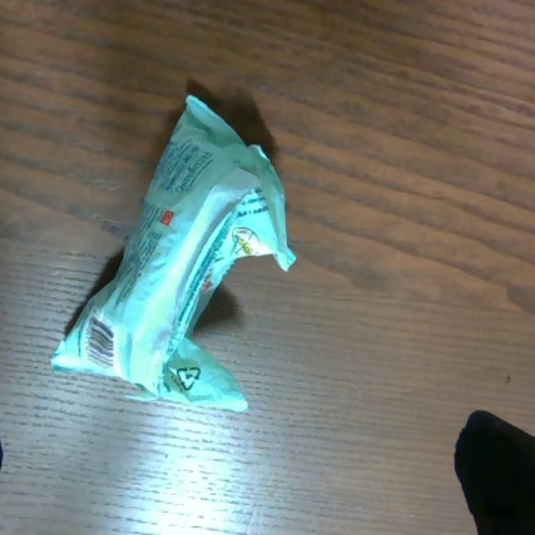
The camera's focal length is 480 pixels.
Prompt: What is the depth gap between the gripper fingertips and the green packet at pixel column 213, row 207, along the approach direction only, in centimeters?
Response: Approx. 8.9 centimeters.

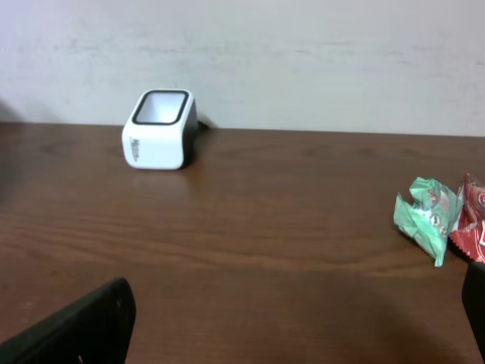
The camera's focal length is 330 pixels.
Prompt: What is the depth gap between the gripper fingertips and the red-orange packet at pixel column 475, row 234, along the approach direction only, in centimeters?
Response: Approx. 19.1 centimeters.

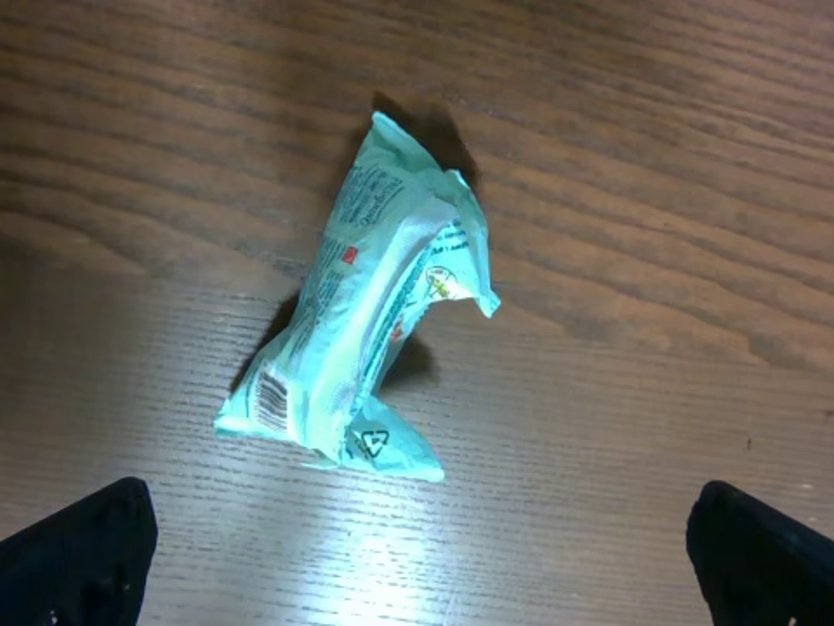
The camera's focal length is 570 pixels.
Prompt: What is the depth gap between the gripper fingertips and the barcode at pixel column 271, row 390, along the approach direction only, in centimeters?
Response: Approx. 8.1 centimeters.

